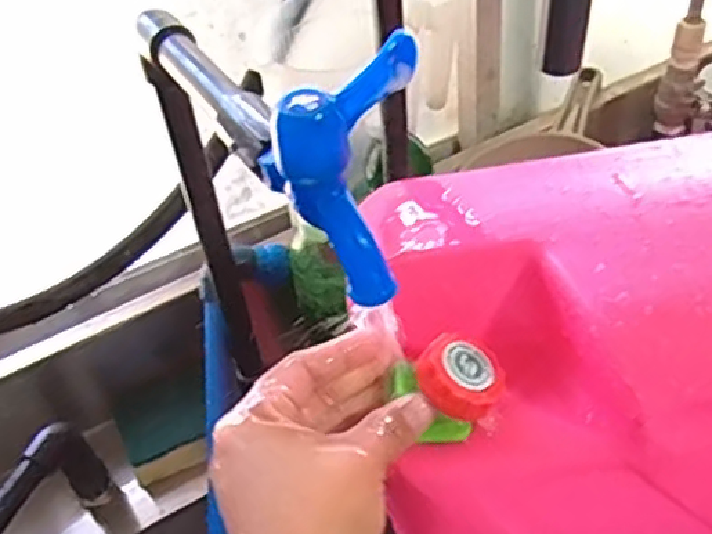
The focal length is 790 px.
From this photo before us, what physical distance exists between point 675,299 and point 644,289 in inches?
0.50

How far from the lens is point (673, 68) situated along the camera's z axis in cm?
72.1

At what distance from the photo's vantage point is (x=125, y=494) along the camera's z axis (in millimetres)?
679

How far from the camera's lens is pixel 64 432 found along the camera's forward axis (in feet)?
1.991

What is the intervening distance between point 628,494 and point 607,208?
0.426ft

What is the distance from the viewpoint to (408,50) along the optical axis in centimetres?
31.4

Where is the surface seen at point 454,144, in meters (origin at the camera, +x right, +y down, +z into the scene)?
(0.113, -0.140, 0.910)

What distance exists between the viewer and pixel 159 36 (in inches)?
16.94

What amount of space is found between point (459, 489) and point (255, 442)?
0.332ft

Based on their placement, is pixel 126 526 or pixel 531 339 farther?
pixel 126 526

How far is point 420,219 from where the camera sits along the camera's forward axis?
15.12 inches

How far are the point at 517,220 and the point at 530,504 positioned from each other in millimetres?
130

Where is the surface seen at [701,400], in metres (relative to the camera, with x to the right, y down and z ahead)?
(0.140, 0.054, 0.314)

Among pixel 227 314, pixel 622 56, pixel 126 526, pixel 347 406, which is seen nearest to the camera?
pixel 347 406

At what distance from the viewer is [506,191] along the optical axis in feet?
1.266

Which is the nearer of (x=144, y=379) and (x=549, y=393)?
(x=549, y=393)

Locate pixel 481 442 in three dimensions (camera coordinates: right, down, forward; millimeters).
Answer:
(56, 78, 351)

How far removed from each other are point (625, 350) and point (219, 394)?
39.0 centimetres

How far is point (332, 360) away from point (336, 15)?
458mm

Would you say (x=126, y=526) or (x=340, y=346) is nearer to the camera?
(x=340, y=346)

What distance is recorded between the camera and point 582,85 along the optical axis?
82.0 cm

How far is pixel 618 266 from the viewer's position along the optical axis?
33.6 cm

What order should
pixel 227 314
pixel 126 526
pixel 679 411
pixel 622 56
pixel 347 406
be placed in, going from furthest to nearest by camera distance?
pixel 622 56
pixel 126 526
pixel 227 314
pixel 347 406
pixel 679 411
